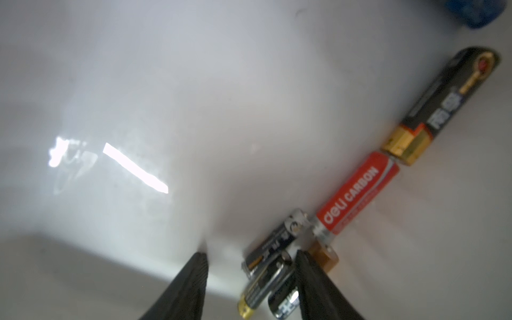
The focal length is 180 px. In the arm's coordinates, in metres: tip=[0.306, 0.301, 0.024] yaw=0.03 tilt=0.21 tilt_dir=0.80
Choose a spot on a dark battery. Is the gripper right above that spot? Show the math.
Dark battery: at (296, 224)
Spot straight below the gripper: (253, 261)
Error right in the image ~ 0.022 m
Error up in the image ~ 0.019 m
Image right, in the arm's axes = (cos(yaw), sin(yaw)) = (cos(0.03), sin(0.03)) = (1.000, 0.030)
Image up, in the arm's axes = (-sin(yaw), cos(yaw)) = (-0.030, 1.000)
Move = error right * image right + error up * image up = 0.022 * (1.000, 0.030) + 0.019 * (-0.030, 1.000) = (0.021, 0.020) m
New position = tip + move = (0.306, 0.301) + (0.021, 0.020) = (0.327, 0.321) m
Distance to move = sqrt(0.021**2 + 0.020**2) = 0.029 m
Lined up (within 0.02 m)? 0.029 >= 0.02, so no
